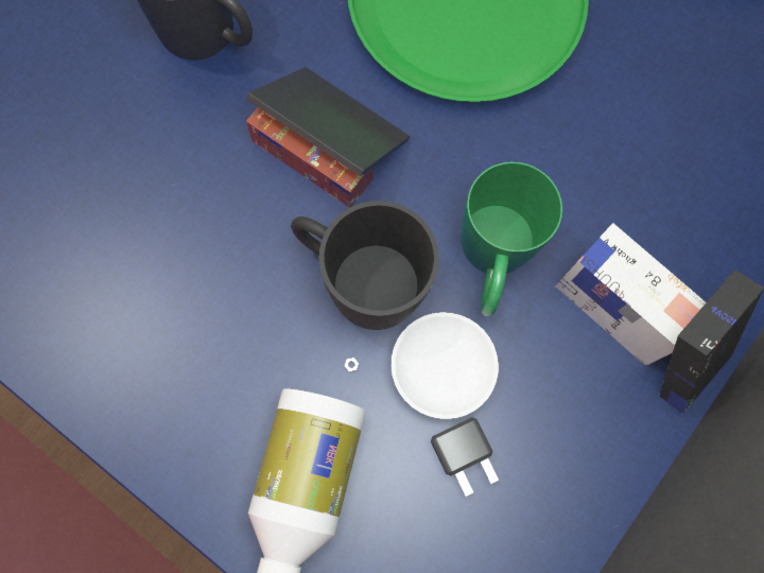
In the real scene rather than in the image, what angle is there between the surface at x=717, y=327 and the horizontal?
About 18 degrees
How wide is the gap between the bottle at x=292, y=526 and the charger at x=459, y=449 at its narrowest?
About 5.8 centimeters
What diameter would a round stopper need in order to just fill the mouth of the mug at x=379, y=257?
About 8.0 centimeters
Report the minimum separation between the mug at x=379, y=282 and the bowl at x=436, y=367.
About 0.6 centimeters
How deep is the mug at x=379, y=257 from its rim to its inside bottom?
About 7.8 centimeters
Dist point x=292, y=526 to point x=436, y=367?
About 17.4 centimeters
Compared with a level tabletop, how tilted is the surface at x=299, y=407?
About 25 degrees
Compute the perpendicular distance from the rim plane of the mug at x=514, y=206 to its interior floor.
About 7.8 centimeters
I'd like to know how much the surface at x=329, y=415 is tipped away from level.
About 15 degrees
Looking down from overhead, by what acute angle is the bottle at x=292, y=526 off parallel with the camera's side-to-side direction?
About 76 degrees
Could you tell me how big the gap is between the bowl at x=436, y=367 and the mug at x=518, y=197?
About 1.3 centimeters
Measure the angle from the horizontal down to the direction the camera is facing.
About 75 degrees
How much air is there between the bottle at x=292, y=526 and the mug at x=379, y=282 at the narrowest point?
About 6.2 centimeters
